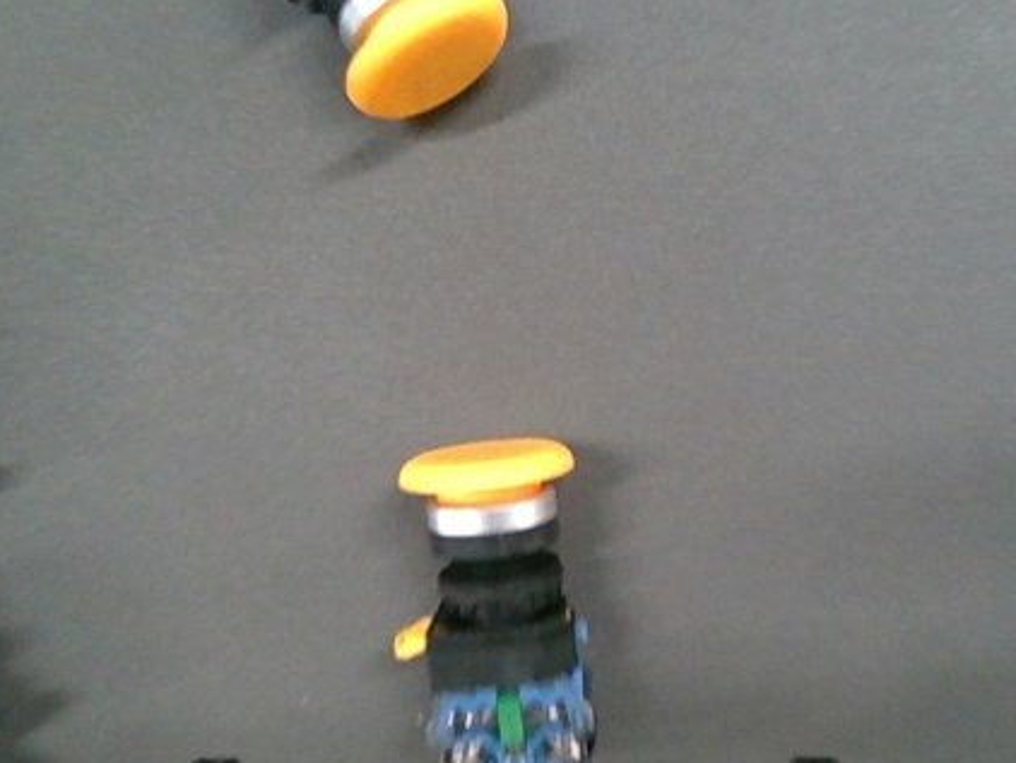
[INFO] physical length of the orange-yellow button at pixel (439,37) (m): 0.038
